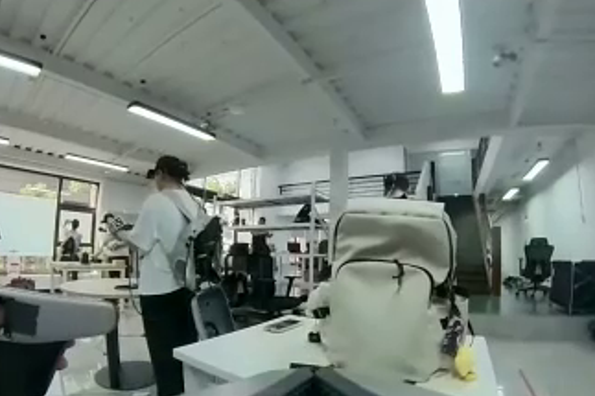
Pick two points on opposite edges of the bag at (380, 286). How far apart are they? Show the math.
Real size ≈ 28.7 cm
Edges: (332, 281), (451, 295)
Size in pixels = √((451 − 332)² + (295 − 281)²) = 120 px
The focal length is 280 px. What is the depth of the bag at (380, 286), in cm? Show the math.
Distance from the camera = focal length × real size / size in pixels = 280 × 28.7 / 120 = 67.0 cm
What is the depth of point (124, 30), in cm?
178.2
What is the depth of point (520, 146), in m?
3.656
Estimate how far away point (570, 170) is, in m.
3.339
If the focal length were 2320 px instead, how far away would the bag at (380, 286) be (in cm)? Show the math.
Distance from the camera = focal length × real size / size in pixels = 2320 × 28.7 / 120 = 554.9 cm
